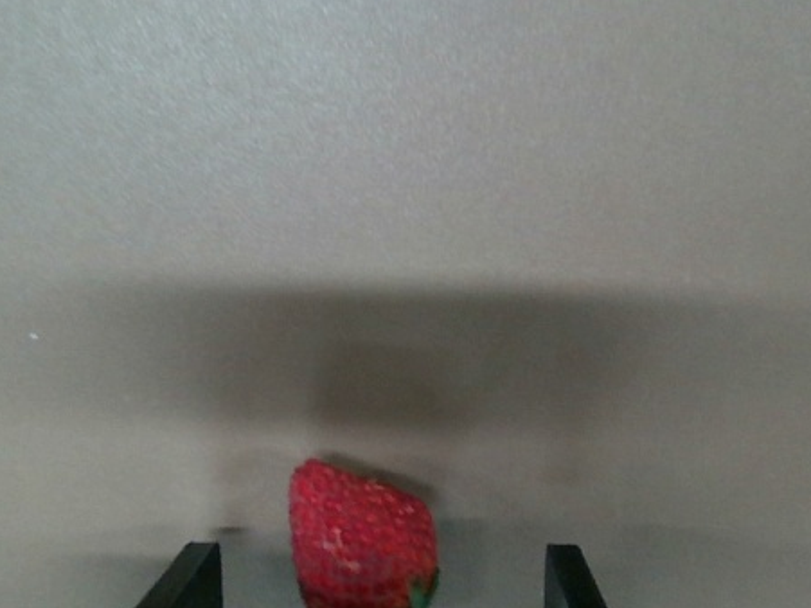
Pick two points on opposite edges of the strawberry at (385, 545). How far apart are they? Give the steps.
Actual span ≈ 3.0 cm
Edges: (290, 545), (437, 545)
Span in the image = 437 − 290 = 147 px
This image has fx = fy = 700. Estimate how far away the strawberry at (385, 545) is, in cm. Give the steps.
Depth = focal length × actual span ÷ span in the image = 700 × 3.0 ÷ 147 = 14.3 cm
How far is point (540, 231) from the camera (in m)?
0.153
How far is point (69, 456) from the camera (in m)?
0.152
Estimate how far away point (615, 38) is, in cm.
14.7
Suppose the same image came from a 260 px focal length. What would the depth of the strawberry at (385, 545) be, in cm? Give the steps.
Depth = focal length × actual span ÷ span in the image = 260 × 3.0 ÷ 147 = 5.3 cm
